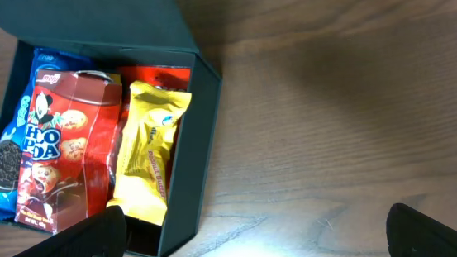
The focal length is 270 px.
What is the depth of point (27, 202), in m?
0.227
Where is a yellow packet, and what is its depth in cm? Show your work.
Position in the image: (158, 105)
Endpoints: (133, 217), (161, 89)
Size in pixels = √((161 − 133)² + (217 − 89)²) = 131 px
Real size ≈ 11.3 cm
Depth = focal length × real size ÷ size in pixels = 270 × 11.3 ÷ 131 = 23.3 cm
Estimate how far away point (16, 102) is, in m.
0.258
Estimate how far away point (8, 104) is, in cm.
25.4
